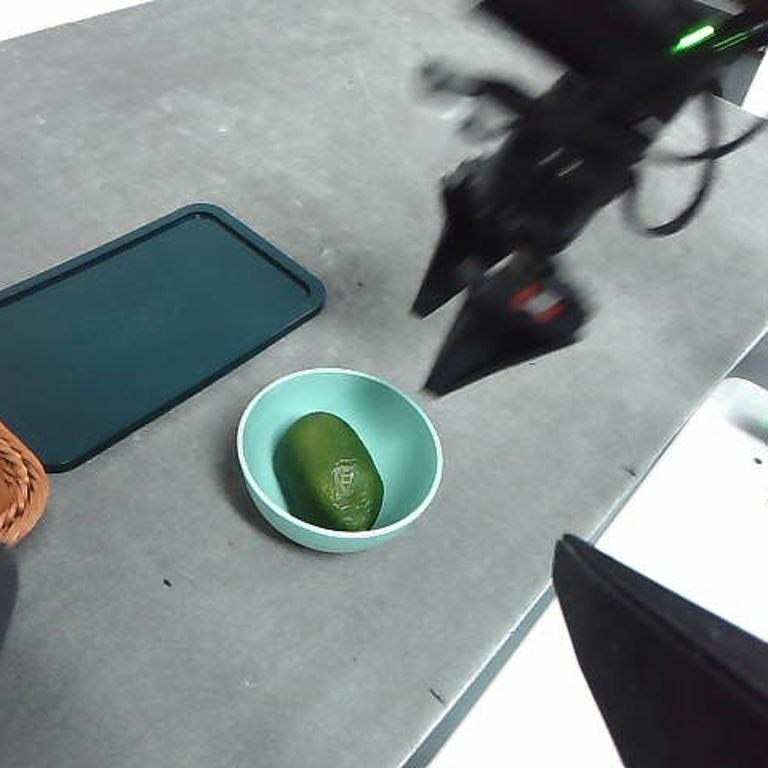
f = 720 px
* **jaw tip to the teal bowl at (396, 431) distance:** 34.3 cm
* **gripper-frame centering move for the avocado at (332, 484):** right 2.4 cm; down 13.0 cm
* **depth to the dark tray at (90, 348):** 51.9 cm
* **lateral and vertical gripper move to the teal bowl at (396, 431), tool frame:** right 6.7 cm; down 11.8 cm
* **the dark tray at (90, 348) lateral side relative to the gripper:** left
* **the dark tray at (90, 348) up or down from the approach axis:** down
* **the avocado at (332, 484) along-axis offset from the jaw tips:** 26.7 cm
